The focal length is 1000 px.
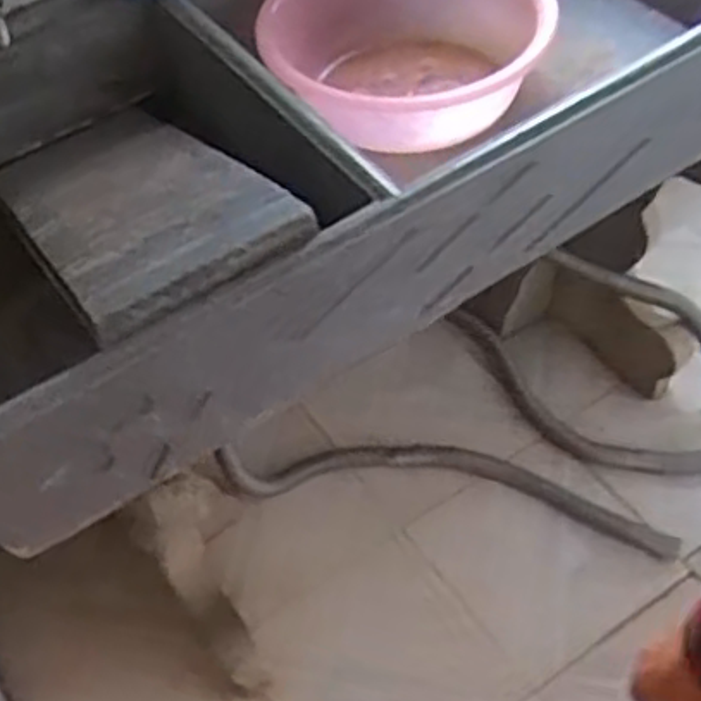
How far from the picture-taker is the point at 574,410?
65.86 inches

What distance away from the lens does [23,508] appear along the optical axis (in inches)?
35.39

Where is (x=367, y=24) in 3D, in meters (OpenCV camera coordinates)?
(0.024, -0.455, 1.365)

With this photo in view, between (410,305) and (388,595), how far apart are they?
63.9 centimetres

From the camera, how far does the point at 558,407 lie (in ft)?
5.51

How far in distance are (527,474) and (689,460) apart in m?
0.27

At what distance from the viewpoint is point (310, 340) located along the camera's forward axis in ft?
3.18

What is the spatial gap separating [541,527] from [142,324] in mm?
887

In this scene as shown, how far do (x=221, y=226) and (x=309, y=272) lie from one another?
0.303ft

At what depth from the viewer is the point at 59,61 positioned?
1.19 meters

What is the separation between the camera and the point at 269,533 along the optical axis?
155.1 centimetres

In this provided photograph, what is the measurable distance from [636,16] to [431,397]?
26.36 inches

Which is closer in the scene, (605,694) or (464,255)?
(464,255)

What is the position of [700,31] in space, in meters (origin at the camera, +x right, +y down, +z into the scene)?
(0.365, -0.333, 1.030)

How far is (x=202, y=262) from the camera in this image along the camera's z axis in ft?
2.87

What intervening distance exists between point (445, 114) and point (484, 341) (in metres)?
0.66

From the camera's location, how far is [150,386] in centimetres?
88.0

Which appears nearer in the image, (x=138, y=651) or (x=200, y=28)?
(x=200, y=28)

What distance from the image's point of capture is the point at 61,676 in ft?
4.67

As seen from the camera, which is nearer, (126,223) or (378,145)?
(126,223)

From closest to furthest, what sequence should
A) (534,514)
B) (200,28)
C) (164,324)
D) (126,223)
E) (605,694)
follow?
(164,324) → (126,223) → (200,28) → (605,694) → (534,514)

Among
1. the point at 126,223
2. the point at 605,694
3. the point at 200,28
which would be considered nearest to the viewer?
the point at 126,223

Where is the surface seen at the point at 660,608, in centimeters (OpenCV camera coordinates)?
(44.2, 36.7, 146.1)
